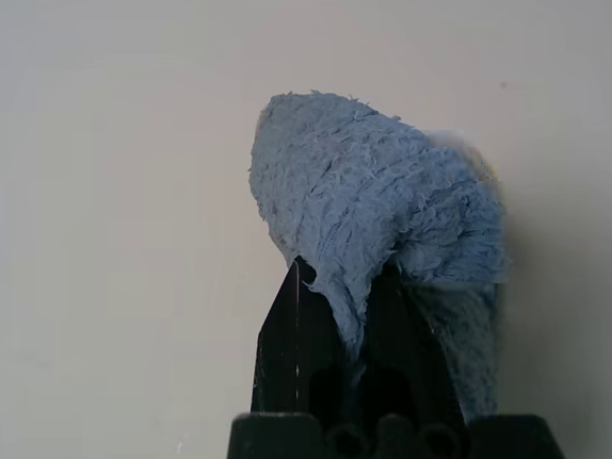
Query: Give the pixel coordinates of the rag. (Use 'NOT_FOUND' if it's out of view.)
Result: x=381, y=207
